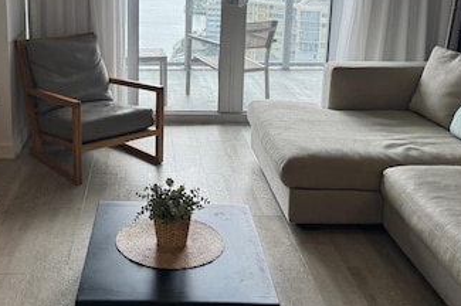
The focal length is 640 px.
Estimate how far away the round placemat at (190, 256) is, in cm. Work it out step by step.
Edges: (115, 246), (225, 243)
True size ≈ 38.7 cm
Apparent size = √((225 - 115)² + (246 - 243)²) = 110 px
Distance = focal length · true size / apparent size = 640 · 38.7 / 110 = 225.2 cm
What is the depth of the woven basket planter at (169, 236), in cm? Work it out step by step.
Edges: (153, 224), (190, 224)
True size ≈ 12.8 cm
Apparent size = 190 - 153 = 37 px
Distance = focal length · true size / apparent size = 640 · 12.8 / 37 = 221.4 cm
